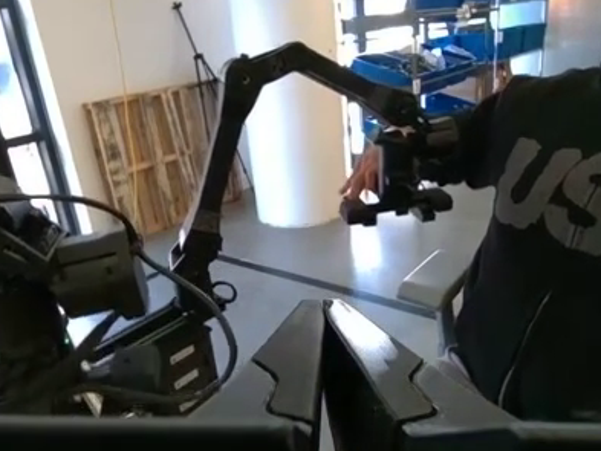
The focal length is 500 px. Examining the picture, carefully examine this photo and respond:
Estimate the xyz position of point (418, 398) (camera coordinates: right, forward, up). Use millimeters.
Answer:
(15, 64, -22)

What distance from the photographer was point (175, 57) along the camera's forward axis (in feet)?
11.47

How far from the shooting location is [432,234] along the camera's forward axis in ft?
10.51

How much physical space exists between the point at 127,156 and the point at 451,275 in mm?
2958

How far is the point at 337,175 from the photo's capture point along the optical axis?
141.03 inches

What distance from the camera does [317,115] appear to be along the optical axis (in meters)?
3.37

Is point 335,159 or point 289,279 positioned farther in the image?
point 335,159

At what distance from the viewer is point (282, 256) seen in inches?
124.12

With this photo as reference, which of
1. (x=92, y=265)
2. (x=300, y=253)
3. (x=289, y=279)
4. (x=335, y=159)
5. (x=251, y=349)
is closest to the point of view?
(x=92, y=265)

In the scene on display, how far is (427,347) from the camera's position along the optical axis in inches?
82.77

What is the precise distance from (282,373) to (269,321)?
2.40 metres

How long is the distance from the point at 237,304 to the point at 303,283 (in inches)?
15.48

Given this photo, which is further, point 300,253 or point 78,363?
point 300,253

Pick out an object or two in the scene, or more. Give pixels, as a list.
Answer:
- dark sweatshirt (589,230)

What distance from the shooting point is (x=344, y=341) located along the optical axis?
0.08m

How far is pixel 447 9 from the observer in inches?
166.17

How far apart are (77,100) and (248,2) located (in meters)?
1.29

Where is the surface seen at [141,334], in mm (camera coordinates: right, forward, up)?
(-245, 744, -167)
